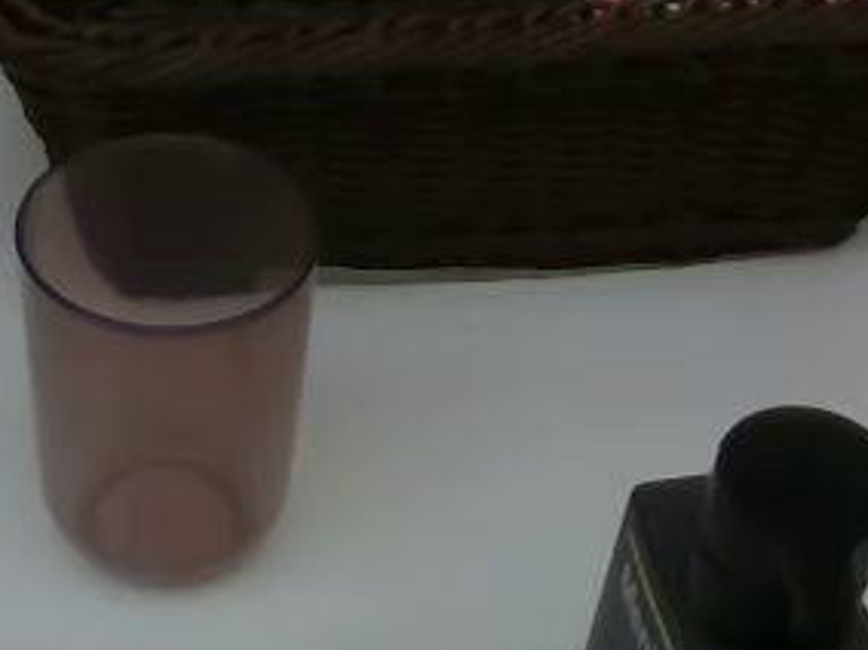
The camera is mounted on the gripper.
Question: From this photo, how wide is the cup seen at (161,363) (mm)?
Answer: Something like 64 millimeters.

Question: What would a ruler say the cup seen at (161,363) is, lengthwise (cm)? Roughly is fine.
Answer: It comes to about 11 centimeters.

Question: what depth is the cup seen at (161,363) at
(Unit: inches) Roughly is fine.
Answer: That's 16 inches.

